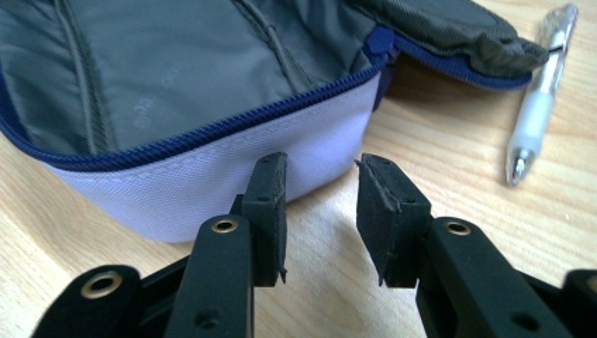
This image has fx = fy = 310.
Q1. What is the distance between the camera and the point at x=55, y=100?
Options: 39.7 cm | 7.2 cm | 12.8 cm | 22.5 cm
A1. 12.8 cm

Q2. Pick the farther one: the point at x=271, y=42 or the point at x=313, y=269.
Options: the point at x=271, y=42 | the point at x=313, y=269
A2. the point at x=271, y=42

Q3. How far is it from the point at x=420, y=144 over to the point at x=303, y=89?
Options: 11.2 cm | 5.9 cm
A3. 5.9 cm

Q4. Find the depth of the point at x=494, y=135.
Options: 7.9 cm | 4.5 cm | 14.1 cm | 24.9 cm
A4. 14.1 cm

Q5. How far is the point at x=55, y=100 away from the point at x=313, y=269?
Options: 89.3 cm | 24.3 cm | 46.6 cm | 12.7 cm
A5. 12.7 cm

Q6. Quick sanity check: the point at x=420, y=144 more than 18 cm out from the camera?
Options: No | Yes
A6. No

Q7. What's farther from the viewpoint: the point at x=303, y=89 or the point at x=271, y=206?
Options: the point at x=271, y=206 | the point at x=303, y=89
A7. the point at x=303, y=89

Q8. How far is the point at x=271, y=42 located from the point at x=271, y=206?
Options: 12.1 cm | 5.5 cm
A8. 12.1 cm

